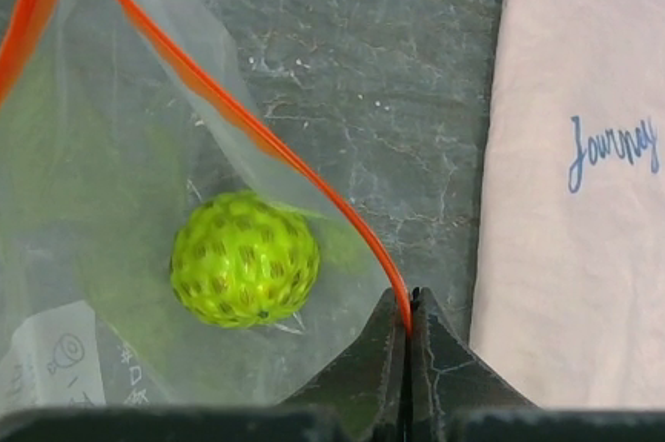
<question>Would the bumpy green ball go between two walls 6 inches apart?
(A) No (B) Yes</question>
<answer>B</answer>
